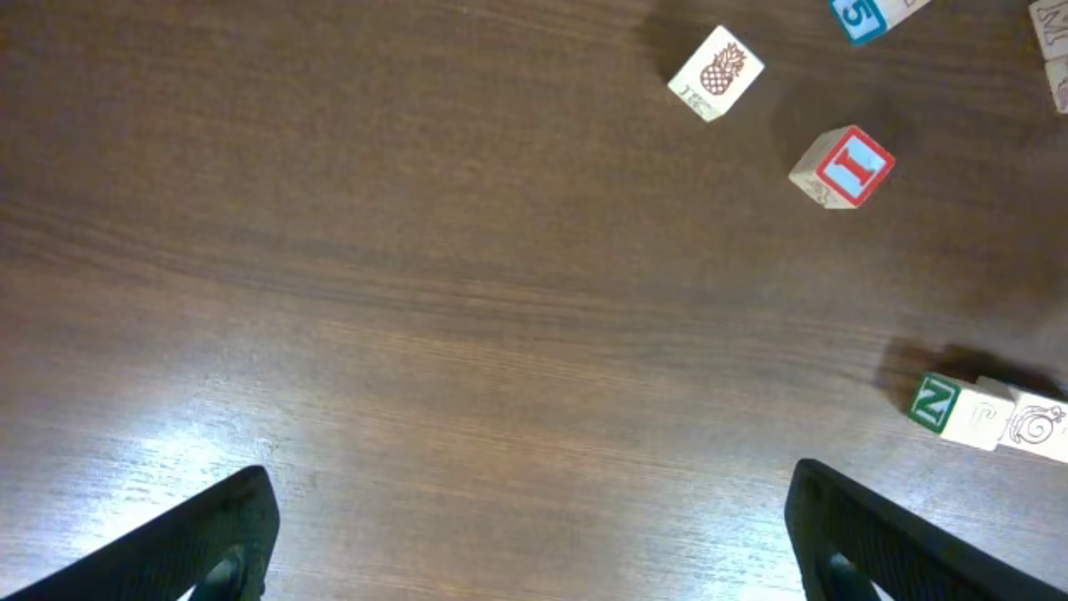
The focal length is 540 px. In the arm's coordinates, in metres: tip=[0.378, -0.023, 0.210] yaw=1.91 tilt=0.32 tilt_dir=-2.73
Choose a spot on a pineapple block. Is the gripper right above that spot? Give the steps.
Pineapple block: at (721, 69)
Spot straight below the gripper: (542, 309)
Error right in the picture ≈ 0.085 m
Error up in the picture ≈ 0.124 m
Picture right, in the arm's axes = (cos(yaw), sin(yaw)) = (cos(1.91), sin(1.91)) = (-0.333, 0.943)
Picture up, in the arm's axes = (-sin(yaw), cos(yaw)) = (-0.943, -0.333)
Move = error right × picture right + error up × picture up = 0.085 × (-0.333, 0.943) + 0.124 × (-0.943, -0.333) = (-0.145, 0.039) m
New position = tip + move = (0.378, -0.023) + (-0.145, 0.039) = (0.233, 0.016) m
Length of the move = √((-0.145)² + 0.039²) = 0.150 m
Lined up (within 0.02 m)? 0.150 ≥ 0.02, so no
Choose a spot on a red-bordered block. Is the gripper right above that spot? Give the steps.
Red-bordered block: at (855, 167)
Spot straight below the gripper: (542, 309)
Error right in the picture ≈ 0.154 m
Error up in the picture ≈ 0.078 m
Picture right, in the arm's axes = (cos(yaw), sin(yaw)) = (cos(1.91), sin(1.91)) = (-0.333, 0.943)
Picture up, in the arm's axes = (-sin(yaw), cos(yaw)) = (-0.943, -0.333)
Move = error right × picture right + error up × picture up = 0.154 × (-0.333, 0.943) + 0.078 × (-0.943, -0.333) = (-0.125, 0.119) m
New position = tip + move = (0.378, -0.023) + (-0.125, 0.119) = (0.253, 0.096) m
Length of the move = √((-0.125)² + 0.119²) = 0.173 m
Lined up (within 0.02 m)? 0.173 ≥ 0.02, so no
